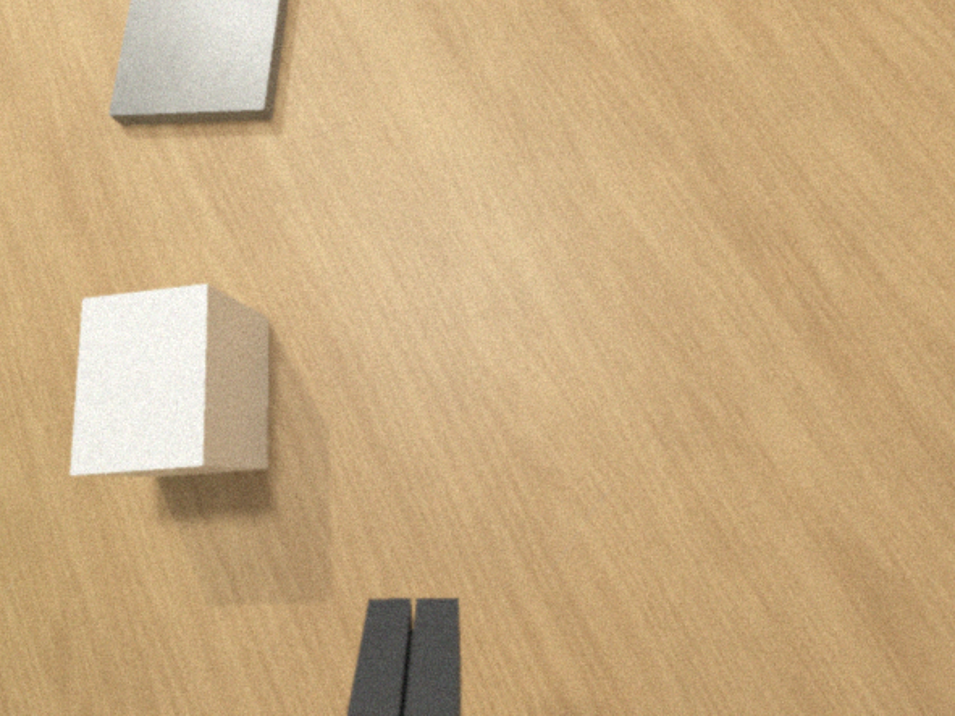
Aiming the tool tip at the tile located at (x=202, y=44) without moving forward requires 94 millimeters to the left and 93 millimeters up.
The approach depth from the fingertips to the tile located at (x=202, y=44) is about 196 millimeters.
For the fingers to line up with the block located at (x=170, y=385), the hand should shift 76 millimeters to the left.
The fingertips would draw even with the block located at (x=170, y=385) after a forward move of 89 millimeters.
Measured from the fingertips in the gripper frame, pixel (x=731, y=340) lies 89 millimeters to the right, 6 millimeters up and 112 millimeters forward.
